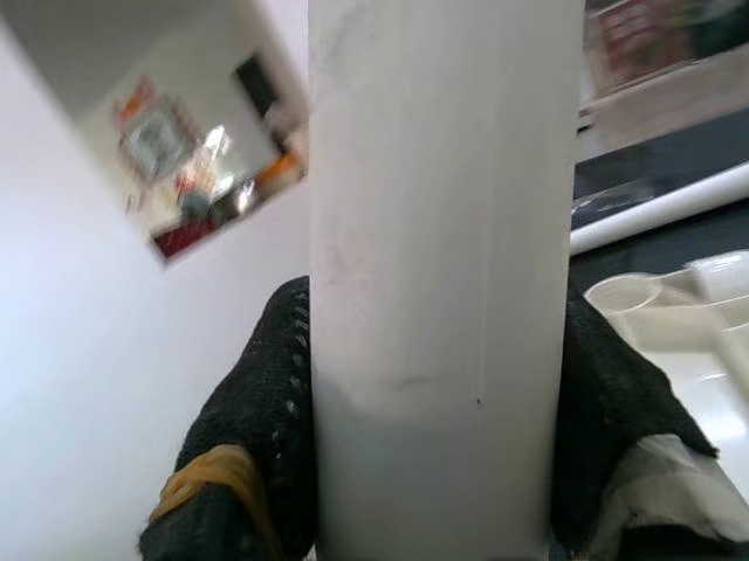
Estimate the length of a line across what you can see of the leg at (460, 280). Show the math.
Physical size: about 3.3 cm
Opposite edges: (310, 280), (565, 280)
Size in the image = 565 - 310 = 255 px
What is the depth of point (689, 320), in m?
0.345
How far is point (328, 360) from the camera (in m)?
0.061
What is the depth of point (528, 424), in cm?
6.1
